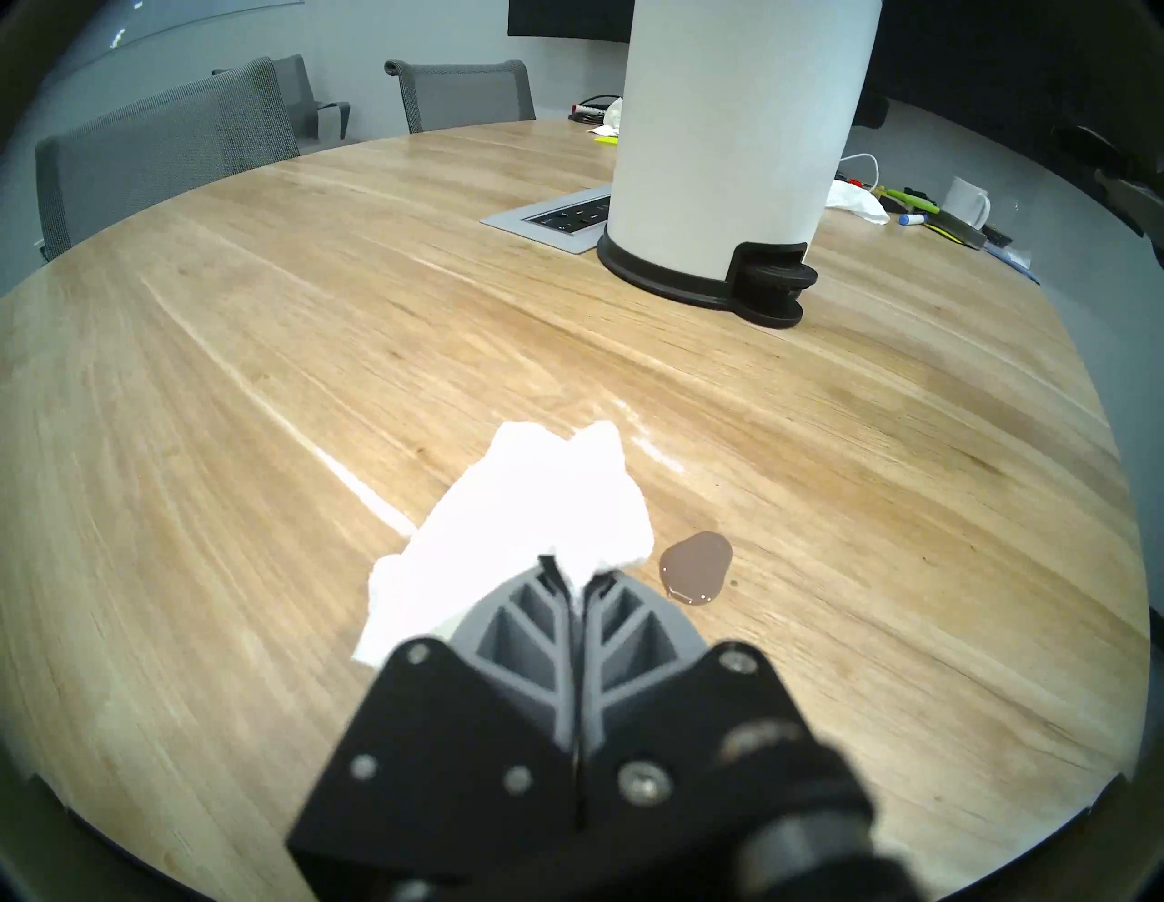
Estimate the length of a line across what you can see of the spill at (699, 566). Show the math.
Actual size ≈ 2.5 cm
Edges: (661, 555), (725, 575)
Size in pixels = √((725 − 661)² + (575 − 555)²) = 67 px
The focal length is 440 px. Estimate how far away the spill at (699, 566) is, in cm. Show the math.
Depth = focal length × actual size ÷ size in pixels = 440 × 2.5 ÷ 67 = 16.4 cm
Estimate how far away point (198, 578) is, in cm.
14.0
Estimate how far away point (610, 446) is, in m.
0.133
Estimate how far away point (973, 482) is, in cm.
21.6
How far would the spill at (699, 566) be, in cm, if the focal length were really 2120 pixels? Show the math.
Depth = focal length × actual size ÷ size in pixels = 2120 × 2.5 ÷ 67 = 79.1 cm
